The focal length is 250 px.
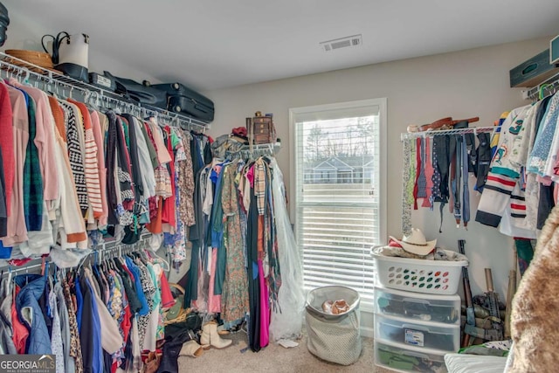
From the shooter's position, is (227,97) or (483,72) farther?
(227,97)

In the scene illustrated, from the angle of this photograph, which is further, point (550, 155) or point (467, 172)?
point (467, 172)

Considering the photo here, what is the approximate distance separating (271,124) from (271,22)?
87cm

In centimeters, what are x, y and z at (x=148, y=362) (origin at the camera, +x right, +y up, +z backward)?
(-99, -133, -190)

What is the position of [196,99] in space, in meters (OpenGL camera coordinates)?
(-0.83, 0.87, -2.52)

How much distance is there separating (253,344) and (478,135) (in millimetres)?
2330

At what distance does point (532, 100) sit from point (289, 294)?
7.82 ft

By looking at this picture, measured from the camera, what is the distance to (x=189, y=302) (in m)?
2.33

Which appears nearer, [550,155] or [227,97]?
[550,155]

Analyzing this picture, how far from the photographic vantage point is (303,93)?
8.22 ft

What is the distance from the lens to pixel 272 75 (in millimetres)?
2465

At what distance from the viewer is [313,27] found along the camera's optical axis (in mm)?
1694

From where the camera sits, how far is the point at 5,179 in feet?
3.54

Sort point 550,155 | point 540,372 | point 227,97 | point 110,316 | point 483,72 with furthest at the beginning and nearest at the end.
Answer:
1. point 227,97
2. point 483,72
3. point 110,316
4. point 550,155
5. point 540,372

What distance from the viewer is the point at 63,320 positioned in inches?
55.4

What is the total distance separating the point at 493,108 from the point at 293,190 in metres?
1.74

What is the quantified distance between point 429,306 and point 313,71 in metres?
2.16

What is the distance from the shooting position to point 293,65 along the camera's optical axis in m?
2.26

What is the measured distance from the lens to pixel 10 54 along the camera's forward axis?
4.50 ft

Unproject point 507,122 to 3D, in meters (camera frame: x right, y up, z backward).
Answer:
(1.33, 0.37, -1.48)

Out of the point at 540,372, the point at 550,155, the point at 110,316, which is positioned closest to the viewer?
the point at 540,372

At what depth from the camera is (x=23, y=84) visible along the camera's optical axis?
1.37 m

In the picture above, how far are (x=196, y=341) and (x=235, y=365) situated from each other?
45cm
